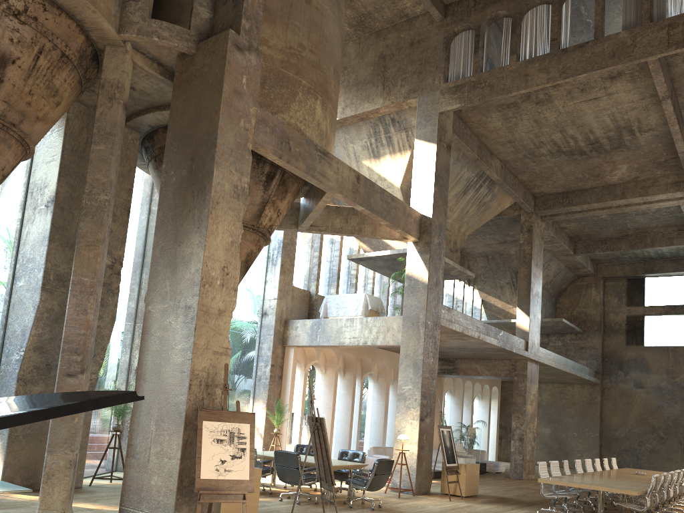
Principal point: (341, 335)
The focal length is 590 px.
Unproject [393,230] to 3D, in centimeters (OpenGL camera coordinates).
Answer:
(118, 242, -1350)

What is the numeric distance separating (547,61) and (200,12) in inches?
303

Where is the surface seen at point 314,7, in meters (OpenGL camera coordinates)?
(-0.49, 5.96, -10.66)

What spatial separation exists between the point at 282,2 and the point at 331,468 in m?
7.95

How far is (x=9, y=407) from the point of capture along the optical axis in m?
0.71

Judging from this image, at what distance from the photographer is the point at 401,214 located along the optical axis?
1286 centimetres

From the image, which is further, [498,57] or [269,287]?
[498,57]

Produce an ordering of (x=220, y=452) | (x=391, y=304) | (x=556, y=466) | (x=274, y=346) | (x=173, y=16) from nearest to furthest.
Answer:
(x=220, y=452) < (x=173, y=16) < (x=556, y=466) < (x=274, y=346) < (x=391, y=304)

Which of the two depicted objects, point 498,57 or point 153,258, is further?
point 498,57

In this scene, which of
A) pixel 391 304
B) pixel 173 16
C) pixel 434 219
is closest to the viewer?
pixel 173 16

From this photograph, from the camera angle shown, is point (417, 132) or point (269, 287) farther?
point (269, 287)

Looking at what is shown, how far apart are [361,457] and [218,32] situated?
7.93 metres

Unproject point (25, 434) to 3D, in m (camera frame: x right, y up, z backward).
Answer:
(-4.99, -1.56, -9.27)

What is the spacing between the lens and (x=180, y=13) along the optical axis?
996 centimetres

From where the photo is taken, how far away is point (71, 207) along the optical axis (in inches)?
377

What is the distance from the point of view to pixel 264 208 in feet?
35.7

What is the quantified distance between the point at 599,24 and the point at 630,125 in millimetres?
3729

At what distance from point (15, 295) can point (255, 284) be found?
168 ft

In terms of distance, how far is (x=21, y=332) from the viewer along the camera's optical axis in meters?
9.32

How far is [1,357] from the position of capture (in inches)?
378

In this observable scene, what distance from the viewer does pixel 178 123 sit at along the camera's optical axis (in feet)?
26.4

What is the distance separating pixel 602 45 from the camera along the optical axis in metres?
11.7

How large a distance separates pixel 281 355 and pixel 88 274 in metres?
8.68
